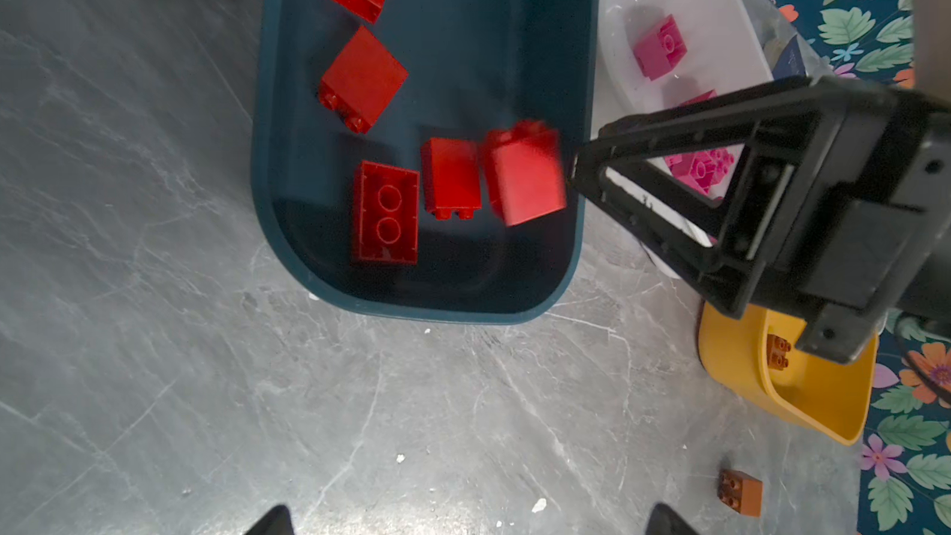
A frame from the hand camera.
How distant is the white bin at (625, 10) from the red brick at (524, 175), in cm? 22.9
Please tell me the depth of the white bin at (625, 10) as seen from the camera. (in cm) 33.0
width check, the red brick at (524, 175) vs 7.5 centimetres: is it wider No
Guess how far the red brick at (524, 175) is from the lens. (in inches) 8.0
